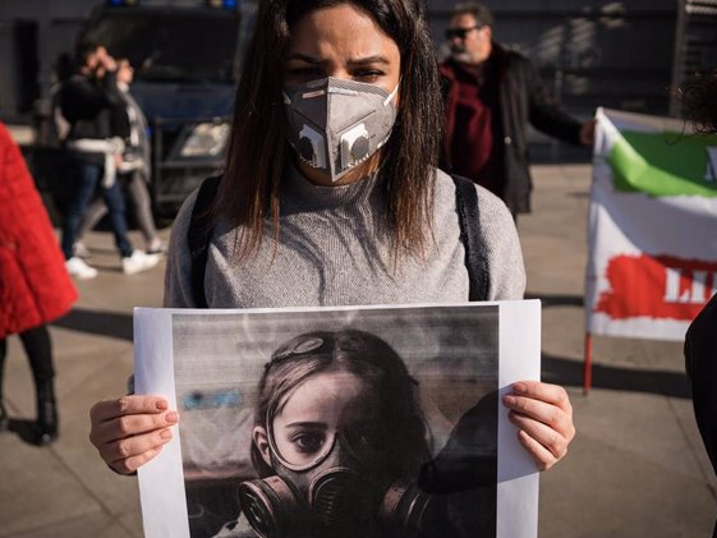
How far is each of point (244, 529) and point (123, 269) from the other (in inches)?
251

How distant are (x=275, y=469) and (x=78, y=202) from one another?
6.31 m

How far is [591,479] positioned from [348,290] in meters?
2.71

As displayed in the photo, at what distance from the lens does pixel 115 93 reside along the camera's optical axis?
7257 mm

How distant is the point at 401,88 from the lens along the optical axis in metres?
1.59

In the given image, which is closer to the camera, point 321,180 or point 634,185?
point 321,180

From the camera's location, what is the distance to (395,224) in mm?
1497

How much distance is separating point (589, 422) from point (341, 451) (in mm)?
3248

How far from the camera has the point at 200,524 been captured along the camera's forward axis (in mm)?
1419

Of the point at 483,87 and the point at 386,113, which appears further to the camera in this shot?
the point at 483,87

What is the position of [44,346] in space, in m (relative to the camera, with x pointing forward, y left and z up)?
(4.21, 1.52, -0.38)

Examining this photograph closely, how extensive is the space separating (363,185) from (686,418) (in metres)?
3.42

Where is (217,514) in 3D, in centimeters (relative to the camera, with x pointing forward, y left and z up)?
(142, 23, -40)

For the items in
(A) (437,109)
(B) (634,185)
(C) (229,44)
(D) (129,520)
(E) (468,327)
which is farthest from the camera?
(C) (229,44)

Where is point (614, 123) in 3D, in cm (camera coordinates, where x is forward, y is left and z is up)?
(456, -131, 75)

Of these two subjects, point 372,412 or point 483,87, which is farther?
point 483,87

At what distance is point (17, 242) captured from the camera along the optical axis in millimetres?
4023

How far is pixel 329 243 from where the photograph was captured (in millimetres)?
1507

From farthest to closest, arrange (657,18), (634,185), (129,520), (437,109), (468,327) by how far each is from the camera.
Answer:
(657,18), (634,185), (129,520), (437,109), (468,327)

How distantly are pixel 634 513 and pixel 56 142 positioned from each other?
5.85 m

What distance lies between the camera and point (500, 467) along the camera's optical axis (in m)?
1.39

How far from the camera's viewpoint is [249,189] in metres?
1.55

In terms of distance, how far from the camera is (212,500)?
1412 mm
